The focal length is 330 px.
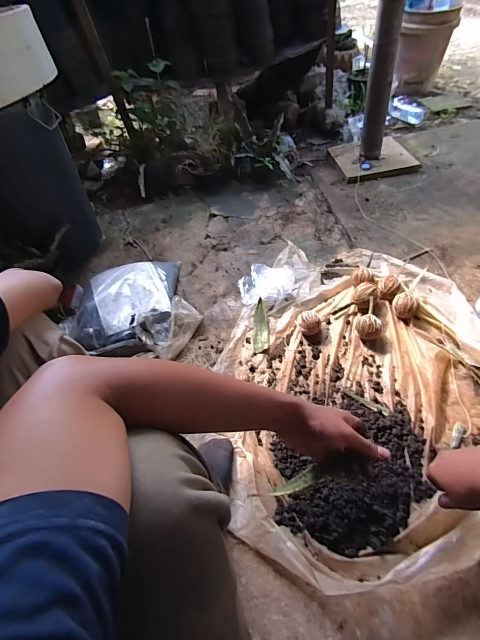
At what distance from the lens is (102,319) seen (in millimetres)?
933

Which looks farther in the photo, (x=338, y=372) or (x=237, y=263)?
(x=237, y=263)

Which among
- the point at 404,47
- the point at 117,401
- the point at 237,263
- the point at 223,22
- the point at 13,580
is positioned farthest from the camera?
the point at 404,47

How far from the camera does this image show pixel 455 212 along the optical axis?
46.06 inches

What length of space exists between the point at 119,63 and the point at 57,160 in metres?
0.85

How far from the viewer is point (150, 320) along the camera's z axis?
0.93 meters

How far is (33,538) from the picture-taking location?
166mm

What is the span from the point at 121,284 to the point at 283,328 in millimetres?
518

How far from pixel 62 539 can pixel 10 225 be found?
43.20 inches

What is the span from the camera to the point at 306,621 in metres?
0.57

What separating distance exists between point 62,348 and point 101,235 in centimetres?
98.0

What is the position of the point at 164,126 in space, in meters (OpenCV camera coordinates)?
(-0.345, -0.875, 1.441)

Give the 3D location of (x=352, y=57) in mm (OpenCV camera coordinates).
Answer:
(651, -1526, 1860)

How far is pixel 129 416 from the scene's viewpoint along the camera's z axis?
0.964 feet

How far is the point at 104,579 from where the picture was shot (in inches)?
6.74

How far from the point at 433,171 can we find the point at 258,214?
74.0 cm

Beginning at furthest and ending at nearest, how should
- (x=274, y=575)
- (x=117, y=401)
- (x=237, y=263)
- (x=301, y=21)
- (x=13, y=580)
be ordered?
(x=301, y=21) → (x=237, y=263) → (x=274, y=575) → (x=117, y=401) → (x=13, y=580)

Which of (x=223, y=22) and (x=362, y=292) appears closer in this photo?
(x=362, y=292)

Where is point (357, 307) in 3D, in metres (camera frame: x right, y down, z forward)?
(0.325, -0.040, 0.933)

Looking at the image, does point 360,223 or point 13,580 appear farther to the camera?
point 360,223

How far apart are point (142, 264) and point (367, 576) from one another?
3.176ft

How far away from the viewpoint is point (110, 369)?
11.42 inches

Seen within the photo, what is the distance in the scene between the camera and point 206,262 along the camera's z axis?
1.17 m
